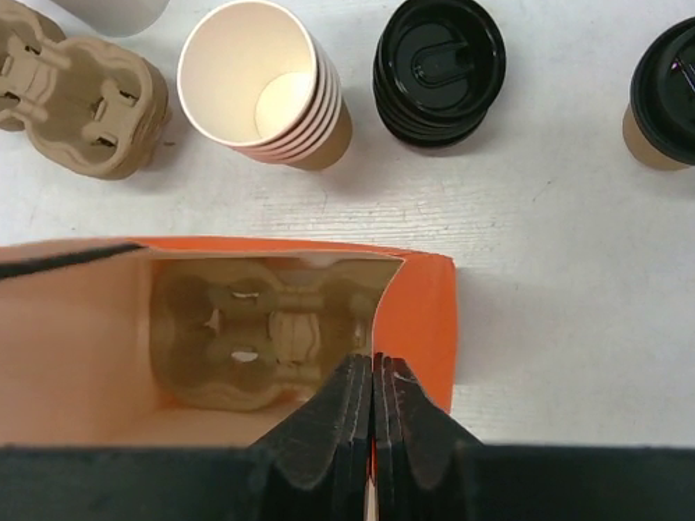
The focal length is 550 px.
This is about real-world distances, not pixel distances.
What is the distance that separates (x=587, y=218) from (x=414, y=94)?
0.162 metres

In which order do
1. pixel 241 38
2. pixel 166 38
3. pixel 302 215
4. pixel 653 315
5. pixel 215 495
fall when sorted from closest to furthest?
pixel 215 495 < pixel 241 38 < pixel 653 315 < pixel 302 215 < pixel 166 38

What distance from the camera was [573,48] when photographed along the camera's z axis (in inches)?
16.50

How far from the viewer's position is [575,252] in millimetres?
410

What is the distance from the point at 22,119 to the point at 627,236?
492mm

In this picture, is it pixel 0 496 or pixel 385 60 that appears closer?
pixel 0 496

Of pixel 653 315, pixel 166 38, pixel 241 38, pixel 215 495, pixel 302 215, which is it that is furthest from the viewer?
pixel 166 38

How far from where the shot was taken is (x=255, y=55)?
1.214 feet

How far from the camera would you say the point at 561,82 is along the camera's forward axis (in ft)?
1.377

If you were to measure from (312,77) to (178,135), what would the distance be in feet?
0.746

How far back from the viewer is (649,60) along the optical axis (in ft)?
1.044

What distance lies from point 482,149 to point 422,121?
7.8cm

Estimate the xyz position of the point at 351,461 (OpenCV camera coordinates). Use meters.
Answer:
(0.001, 0.028, 0.077)

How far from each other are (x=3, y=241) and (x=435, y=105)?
0.433 metres

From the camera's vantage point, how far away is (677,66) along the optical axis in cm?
30.5

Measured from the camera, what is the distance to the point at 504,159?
42.8 centimetres

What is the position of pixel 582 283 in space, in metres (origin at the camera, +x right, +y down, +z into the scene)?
(0.179, 0.017, 0.408)

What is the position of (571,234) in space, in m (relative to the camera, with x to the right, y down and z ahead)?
(0.172, -0.020, 0.412)

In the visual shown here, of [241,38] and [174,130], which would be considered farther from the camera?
[174,130]

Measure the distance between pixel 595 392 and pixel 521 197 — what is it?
0.159 meters

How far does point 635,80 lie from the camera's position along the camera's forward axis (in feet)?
1.057

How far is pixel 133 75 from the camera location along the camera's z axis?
1.470ft

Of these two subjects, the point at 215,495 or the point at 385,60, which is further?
the point at 385,60
